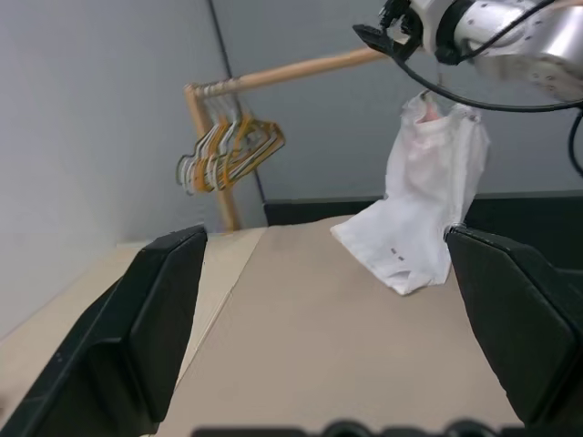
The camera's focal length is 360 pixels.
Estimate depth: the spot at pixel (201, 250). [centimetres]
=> Approximately 9.9 cm
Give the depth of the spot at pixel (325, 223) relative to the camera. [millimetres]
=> Approximately 727 mm
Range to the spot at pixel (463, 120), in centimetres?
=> Approximately 48.2 cm
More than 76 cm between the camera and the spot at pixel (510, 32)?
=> No
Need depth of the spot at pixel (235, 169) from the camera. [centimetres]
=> Approximately 69.1 cm
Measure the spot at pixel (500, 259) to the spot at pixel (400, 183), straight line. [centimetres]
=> Approximately 56.6 cm
